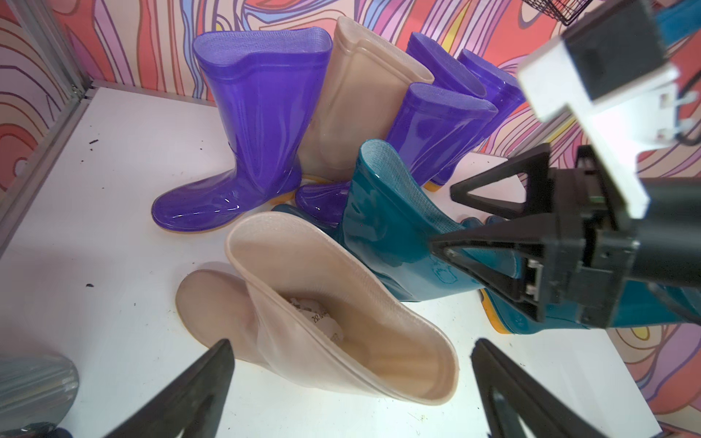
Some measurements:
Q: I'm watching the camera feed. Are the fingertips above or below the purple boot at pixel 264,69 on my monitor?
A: Below
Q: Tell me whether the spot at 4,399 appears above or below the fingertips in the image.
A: Below
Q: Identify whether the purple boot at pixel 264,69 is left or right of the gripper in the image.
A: Left
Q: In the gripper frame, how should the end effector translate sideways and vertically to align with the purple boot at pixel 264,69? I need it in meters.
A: Left by 0.091 meters / up by 0.100 meters
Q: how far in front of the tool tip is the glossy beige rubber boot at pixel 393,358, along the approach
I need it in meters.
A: 0.075 meters
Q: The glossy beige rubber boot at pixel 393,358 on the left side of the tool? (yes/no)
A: No
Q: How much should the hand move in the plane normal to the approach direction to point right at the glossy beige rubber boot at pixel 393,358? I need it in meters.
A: Right by 0.036 meters / down by 0.112 meters
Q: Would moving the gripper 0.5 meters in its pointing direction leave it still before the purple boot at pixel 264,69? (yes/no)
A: No
